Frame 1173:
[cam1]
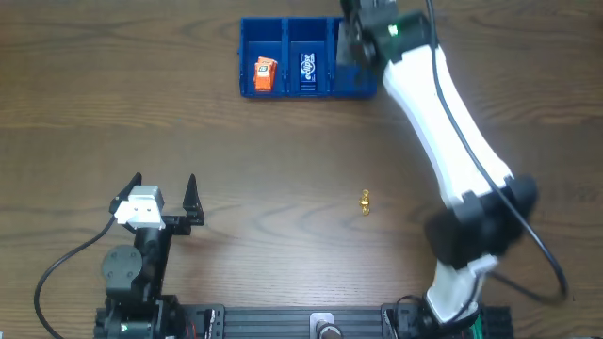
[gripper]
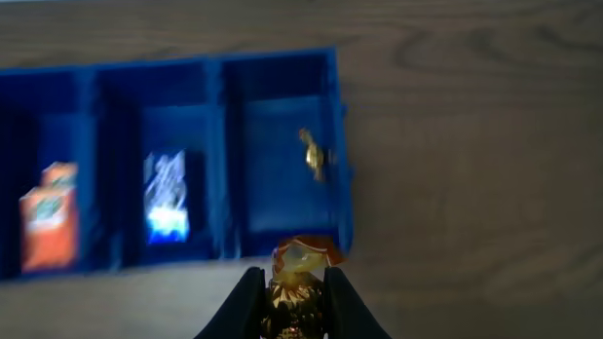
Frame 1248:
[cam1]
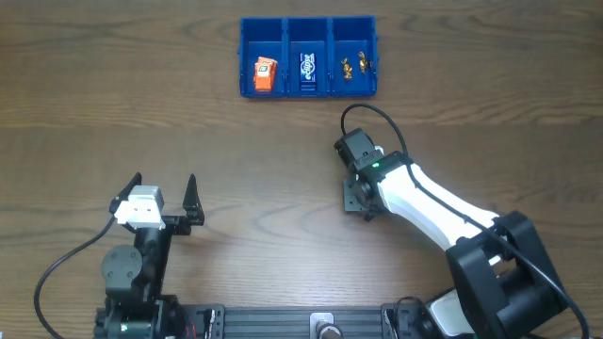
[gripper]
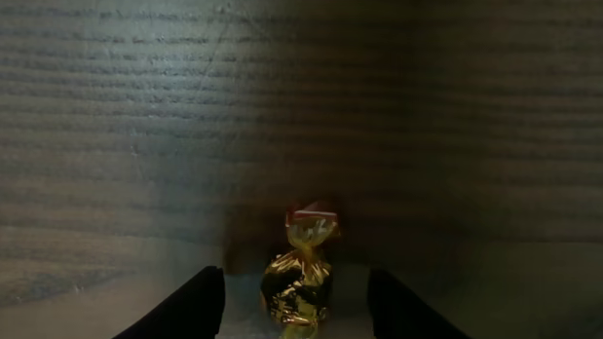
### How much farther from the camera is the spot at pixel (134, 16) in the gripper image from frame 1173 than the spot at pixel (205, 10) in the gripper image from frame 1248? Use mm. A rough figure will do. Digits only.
269

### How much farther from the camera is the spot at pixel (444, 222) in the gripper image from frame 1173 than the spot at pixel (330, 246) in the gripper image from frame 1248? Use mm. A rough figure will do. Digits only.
221

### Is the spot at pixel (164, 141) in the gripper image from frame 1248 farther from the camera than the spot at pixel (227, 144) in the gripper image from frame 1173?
No.

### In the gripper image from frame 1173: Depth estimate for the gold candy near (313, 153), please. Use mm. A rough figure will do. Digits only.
317

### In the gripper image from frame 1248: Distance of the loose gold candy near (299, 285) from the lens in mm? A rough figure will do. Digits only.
92

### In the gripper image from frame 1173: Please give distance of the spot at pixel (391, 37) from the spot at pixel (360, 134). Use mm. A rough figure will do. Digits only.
119

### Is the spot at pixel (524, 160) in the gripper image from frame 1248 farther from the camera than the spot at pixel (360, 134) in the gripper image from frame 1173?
No.

